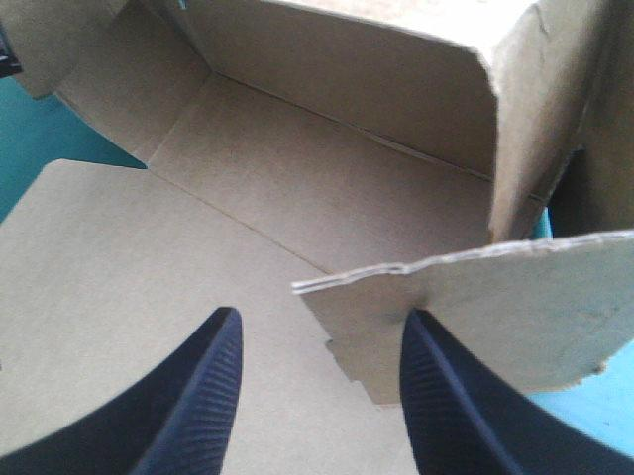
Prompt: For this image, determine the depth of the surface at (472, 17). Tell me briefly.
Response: 0.103 m or so.

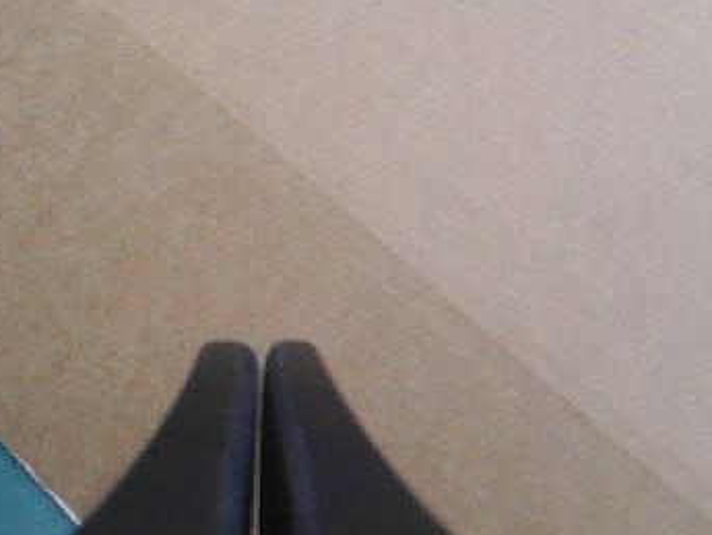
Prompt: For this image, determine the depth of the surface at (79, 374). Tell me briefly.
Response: 0.255 m or so.

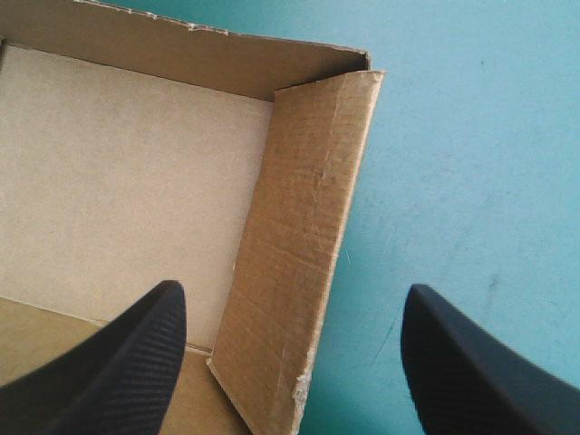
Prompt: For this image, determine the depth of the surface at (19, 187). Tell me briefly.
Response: 0.308 m or so.

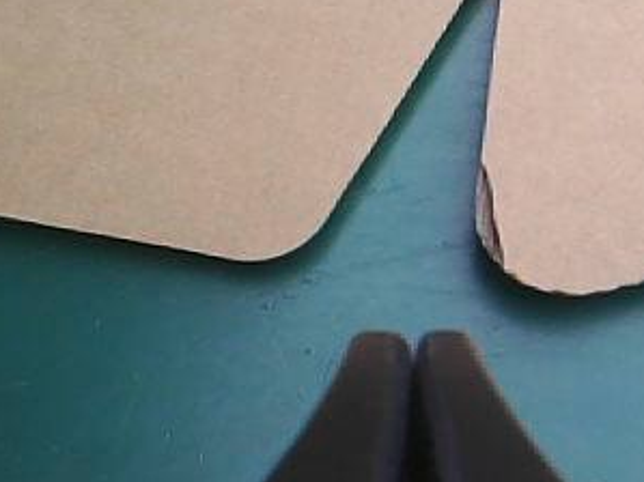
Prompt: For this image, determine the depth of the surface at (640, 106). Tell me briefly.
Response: 0.256 m or so.

